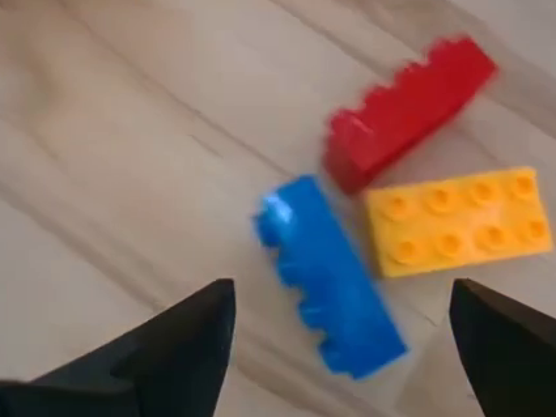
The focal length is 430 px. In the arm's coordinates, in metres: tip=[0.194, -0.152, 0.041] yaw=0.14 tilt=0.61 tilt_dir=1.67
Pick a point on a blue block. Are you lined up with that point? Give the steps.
Blue block: at (318, 264)
Spot straight below the gripper: (334, 305)
Gap right in the picture ≈ -0.005 m
Gap up in the picture ≈ 0.014 m
Picture right, in the arm's axes = (cos(yaw), sin(yaw)) = (cos(0.14), sin(0.14)) = (0.990, 0.140)
Picture up, in the arm's axes = (-sin(yaw), cos(yaw)) = (-0.140, 0.990)
Move = gap right × picture right + gap up × picture up = -0.005 × (0.990, 0.140) + 0.014 × (-0.140, 0.990) = (-0.007, 0.013) m
Target = tip + move = (0.194, -0.152) + (-0.007, 0.013) = (0.187, -0.139) m
Distance to move = √((-0.007)² + 0.013²) = 0.015 m
Lined up (within 0.02 m)? 0.015 < 0.02, so yes
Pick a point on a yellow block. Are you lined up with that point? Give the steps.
Yellow block: at (466, 221)
Spot straight below the gripper: (334, 305)
Gap right in the picture ≈ 0.050 m
Gap up in the picture ≈ 0.031 m
Picture right, in the arm's axes = (cos(yaw), sin(yaw)) = (cos(0.14), sin(0.14)) = (0.990, 0.140)
Picture up, in the arm's axes = (-sin(yaw), cos(yaw)) = (-0.140, 0.990)
Move = gap right × picture right + gap up × picture up = 0.050 × (0.990, 0.140) + 0.031 × (-0.140, 0.990) = (0.045, 0.038) m
Target = tip + move = (0.194, -0.152) + (0.045, 0.038) = (0.239, -0.114) m
Distance to move = √(0.045² + 0.038²) = 0.059 m
Lined up (within 0.02 m)? 0.059 ≥ 0.02, so no
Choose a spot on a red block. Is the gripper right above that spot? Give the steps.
Red block: at (376, 131)
Spot straight below the gripper: (334, 305)
Gap right in the picture ≈ 0.016 m
Gap up in the picture ≈ 0.061 m
Picture right, in the arm's axes = (cos(yaw), sin(yaw)) = (cos(0.14), sin(0.14)) = (0.990, 0.140)
Picture up, in the arm's axes = (-sin(yaw), cos(yaw)) = (-0.140, 0.990)
Move = gap right × picture right + gap up × picture up = 0.016 × (0.990, 0.140) + 0.061 × (-0.140, 0.990) = (0.007, 0.063) m
Target = tip + move = (0.194, -0.152) + (0.007, 0.063) = (0.201, -0.089) m
Distance to move = √(0.007² + 0.063²) = 0.063 m
Lined up (within 0.02 m)? 0.063 ≥ 0.02, so no
